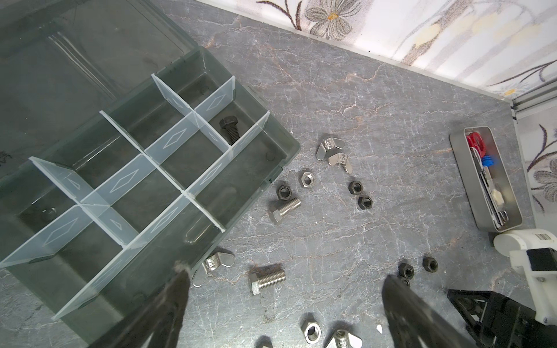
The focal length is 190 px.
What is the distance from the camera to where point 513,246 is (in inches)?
14.25

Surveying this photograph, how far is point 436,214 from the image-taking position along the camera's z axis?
376mm

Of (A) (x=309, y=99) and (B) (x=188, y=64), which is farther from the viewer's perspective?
(A) (x=309, y=99)

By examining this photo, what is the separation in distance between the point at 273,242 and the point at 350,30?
0.423 m

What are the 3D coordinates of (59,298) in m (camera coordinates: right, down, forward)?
(-0.253, 0.133, 0.218)

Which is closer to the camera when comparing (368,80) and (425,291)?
(425,291)

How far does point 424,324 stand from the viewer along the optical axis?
66 millimetres

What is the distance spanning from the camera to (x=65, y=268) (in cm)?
22.2

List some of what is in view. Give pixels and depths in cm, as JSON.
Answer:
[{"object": "sorted bolt", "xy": [229, 129], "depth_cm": 28.6}, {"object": "smoky translucent organizer box", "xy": [253, 171], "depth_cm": 30.1}, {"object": "silver bolt", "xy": [267, 282], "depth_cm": 26.5}]

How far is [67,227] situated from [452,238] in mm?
582

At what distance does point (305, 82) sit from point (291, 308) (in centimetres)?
35.0

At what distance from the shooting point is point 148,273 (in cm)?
24.2

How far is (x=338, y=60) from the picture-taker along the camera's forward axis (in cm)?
39.3

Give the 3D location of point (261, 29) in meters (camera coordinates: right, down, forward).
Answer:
(-0.043, -0.249, 0.363)

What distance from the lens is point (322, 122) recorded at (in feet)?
1.159

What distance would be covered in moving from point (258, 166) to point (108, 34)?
287 millimetres

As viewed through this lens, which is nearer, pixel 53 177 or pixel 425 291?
pixel 53 177

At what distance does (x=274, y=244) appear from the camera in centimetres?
29.0
